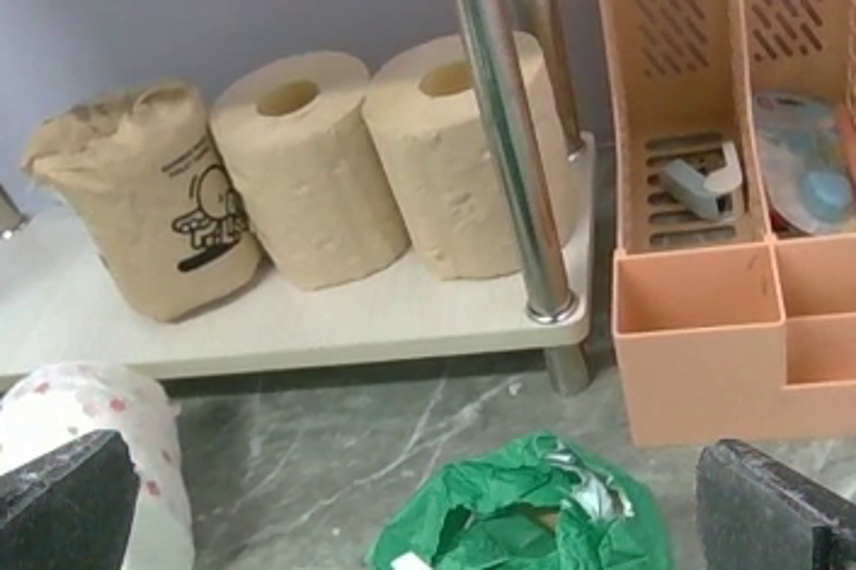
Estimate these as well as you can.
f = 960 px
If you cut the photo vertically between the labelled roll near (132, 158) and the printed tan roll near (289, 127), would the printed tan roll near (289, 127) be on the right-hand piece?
Yes
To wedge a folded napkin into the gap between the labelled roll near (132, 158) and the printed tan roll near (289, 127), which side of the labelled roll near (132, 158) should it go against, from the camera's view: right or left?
Right
